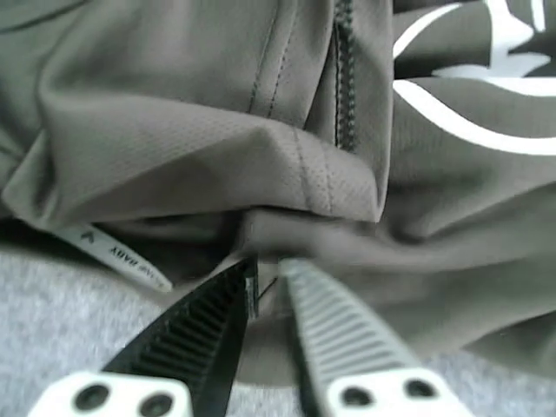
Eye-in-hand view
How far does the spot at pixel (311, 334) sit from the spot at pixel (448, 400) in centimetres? ~3.2 centimeters
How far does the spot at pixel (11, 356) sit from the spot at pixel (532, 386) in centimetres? ~22.1 centimeters
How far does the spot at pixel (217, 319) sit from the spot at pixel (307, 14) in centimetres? ~8.7 centimeters
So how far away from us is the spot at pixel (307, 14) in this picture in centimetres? Close to 11.1 centimeters.
